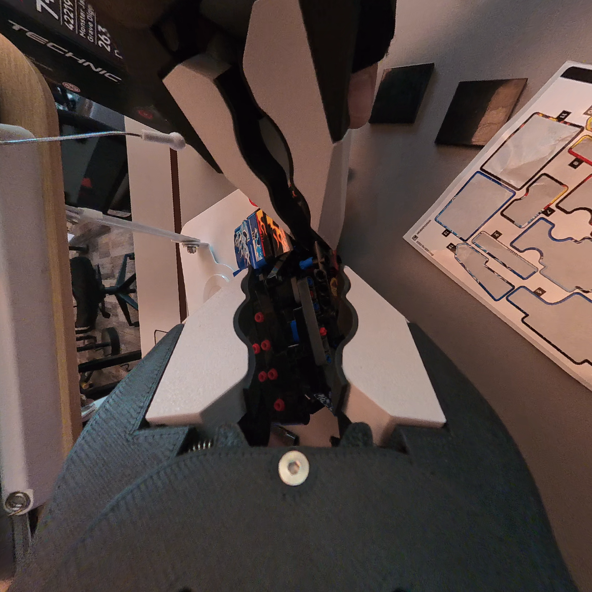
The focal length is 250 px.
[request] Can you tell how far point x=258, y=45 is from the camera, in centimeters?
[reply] About 7.7 cm
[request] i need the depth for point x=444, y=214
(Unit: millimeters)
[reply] About 156 mm
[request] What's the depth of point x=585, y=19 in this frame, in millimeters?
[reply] About 116 mm
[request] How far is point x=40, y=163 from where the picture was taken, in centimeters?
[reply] About 14.4 cm
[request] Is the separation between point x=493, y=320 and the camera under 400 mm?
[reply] Yes
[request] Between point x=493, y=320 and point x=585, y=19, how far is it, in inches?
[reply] About 5.8 in
